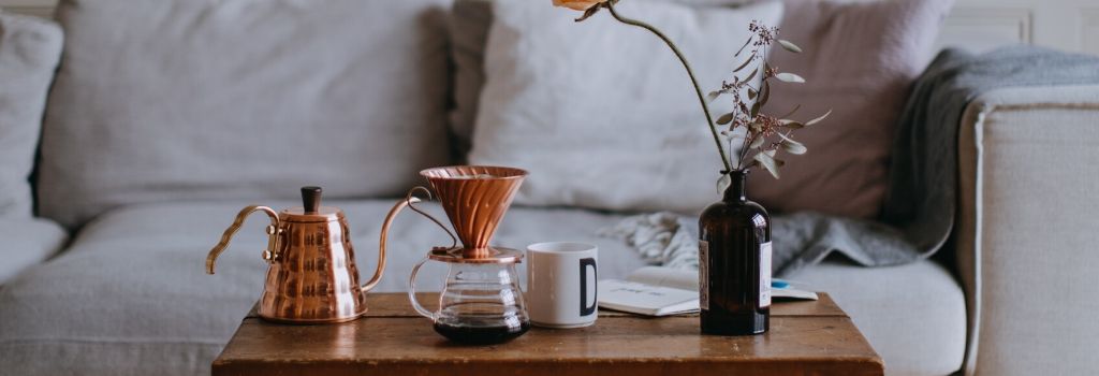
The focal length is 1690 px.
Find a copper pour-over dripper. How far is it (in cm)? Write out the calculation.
Pixel: (474, 203)
Edge pixels: (473, 260), (474, 167)
Size in pixels = sqrt((474 - 473)**2 + (260 - 167)**2) = 93 px
Actual size ~ 10.3 cm
Distance from the camera = focal length * actual size / size in pixels = 1690 * 10.3 / 93 = 187.2 cm
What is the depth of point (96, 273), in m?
2.447
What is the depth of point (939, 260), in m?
2.621
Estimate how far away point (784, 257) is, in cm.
255.7
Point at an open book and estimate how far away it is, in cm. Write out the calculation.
Pixel: (670, 292)
Edge pixels: (599, 292), (815, 292)
Size in pixels = 815 - 599 = 216 px
Actual size ~ 26.9 cm
Distance from the camera = focal length * actual size / size in pixels = 1690 * 26.9 / 216 = 210.5 cm
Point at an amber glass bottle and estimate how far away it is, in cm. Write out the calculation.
Pixel: (735, 265)
Edge pixels: (733, 333), (735, 173)
Size in pixels = sqrt((735 - 733)**2 + (333 - 173)**2) = 160 px
Actual size ~ 17.9 cm
Distance from the camera = focal length * actual size / size in pixels = 1690 * 17.9 / 160 = 189.1 cm
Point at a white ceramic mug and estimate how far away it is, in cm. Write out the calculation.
Pixel: (561, 284)
Edge pixels: (559, 242), (563, 327)
Size in pixels = sqrt((563 - 559)**2 + (327 - 242)**2) = 85 px
Actual size ~ 9.7 cm
Distance from the camera = focal length * actual size / size in pixels = 1690 * 9.7 / 85 = 192.9 cm
